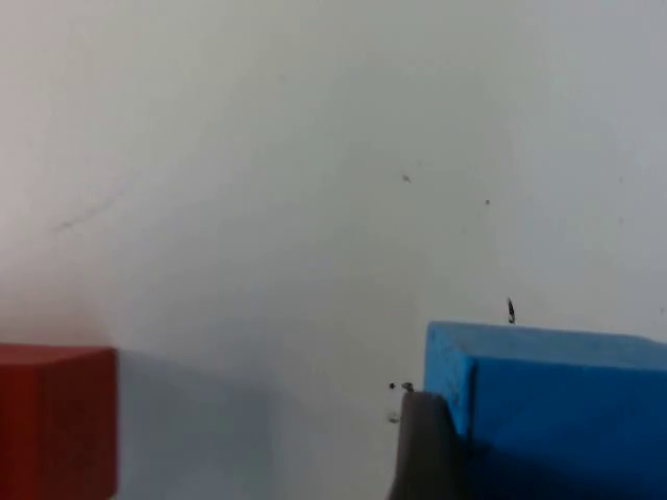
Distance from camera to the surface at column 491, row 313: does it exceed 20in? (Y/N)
N
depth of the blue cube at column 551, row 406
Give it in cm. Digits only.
10.2
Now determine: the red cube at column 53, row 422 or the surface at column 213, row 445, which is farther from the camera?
surface at column 213, row 445
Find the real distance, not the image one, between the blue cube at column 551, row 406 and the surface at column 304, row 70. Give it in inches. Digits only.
6.2
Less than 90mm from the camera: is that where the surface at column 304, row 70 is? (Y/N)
N
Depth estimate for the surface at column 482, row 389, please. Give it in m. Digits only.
0.103
